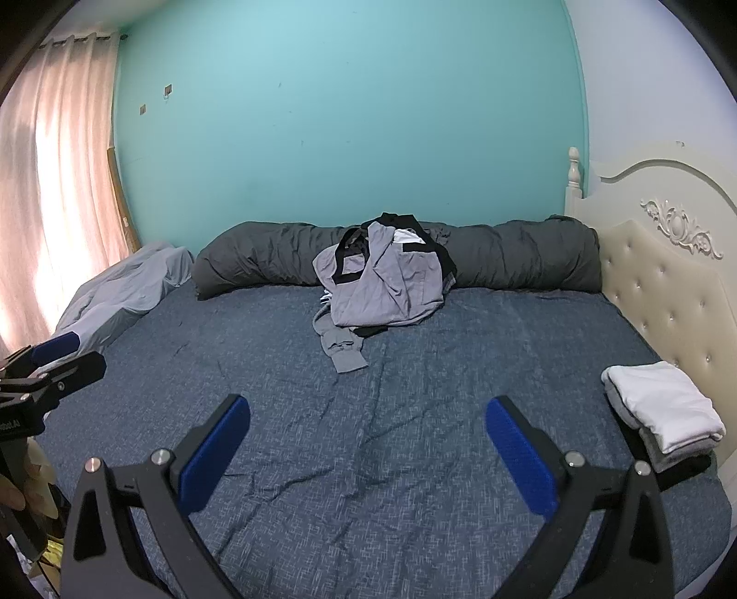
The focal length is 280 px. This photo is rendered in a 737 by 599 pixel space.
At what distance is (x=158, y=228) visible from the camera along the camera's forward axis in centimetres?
136.7

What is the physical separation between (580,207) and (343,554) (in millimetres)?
1405

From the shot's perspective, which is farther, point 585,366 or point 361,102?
point 361,102

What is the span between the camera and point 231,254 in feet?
3.354

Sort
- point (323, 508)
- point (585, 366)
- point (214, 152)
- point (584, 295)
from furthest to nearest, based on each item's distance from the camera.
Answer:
point (214, 152) > point (584, 295) > point (585, 366) > point (323, 508)

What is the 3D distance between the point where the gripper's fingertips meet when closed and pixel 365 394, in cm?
51.5

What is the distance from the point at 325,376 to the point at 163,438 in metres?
0.444

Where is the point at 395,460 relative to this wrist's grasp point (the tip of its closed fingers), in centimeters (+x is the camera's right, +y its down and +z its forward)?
(4.7, 23.1, 34.6)

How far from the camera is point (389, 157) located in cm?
108.2

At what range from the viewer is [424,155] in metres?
1.052

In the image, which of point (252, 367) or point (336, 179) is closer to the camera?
point (252, 367)

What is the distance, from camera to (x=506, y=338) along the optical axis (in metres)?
0.734

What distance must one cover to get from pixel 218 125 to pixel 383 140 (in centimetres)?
85.7

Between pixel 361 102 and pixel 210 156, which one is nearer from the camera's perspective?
pixel 361 102

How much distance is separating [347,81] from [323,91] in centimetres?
11.5

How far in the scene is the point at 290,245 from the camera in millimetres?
1078

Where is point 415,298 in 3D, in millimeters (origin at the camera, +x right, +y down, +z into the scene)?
(140, -52, 868)

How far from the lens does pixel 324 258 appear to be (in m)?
1.045

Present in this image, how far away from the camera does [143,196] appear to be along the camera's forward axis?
125.0 centimetres

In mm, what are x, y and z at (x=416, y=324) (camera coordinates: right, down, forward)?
(139, 27, 837)

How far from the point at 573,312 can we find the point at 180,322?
141.5 cm

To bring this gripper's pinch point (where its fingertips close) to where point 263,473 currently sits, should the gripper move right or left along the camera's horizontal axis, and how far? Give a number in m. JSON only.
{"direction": "left", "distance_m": 0.207}

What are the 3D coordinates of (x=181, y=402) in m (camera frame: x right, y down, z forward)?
(-0.486, 0.222, 0.586)

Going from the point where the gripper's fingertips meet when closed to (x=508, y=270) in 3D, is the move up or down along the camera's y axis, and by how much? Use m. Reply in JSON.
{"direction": "up", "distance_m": 0.195}

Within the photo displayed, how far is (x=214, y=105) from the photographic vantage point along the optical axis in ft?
3.213

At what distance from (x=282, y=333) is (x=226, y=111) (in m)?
1.175

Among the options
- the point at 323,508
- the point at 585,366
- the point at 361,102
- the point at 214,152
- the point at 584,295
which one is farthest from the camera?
the point at 214,152
